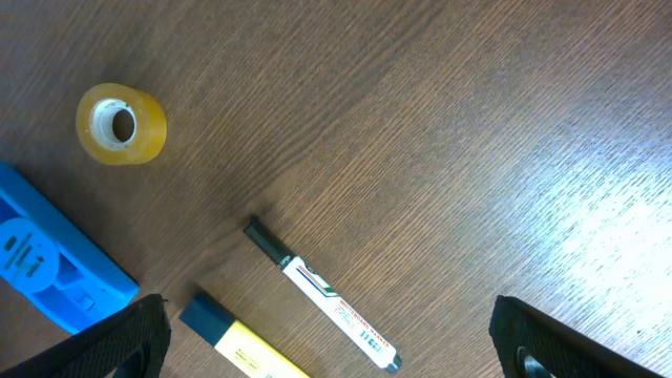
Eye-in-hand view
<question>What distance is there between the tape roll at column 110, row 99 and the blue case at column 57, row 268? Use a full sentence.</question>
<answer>The 3D distance between the tape roll at column 110, row 99 and the blue case at column 57, row 268 comes to 123mm.</answer>
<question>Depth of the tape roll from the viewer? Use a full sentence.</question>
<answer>The distance from the camera to the tape roll is 227mm.</answer>
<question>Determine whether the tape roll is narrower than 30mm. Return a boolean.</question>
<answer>false</answer>
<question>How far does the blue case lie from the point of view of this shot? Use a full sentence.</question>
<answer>The depth of the blue case is 235mm.</answer>
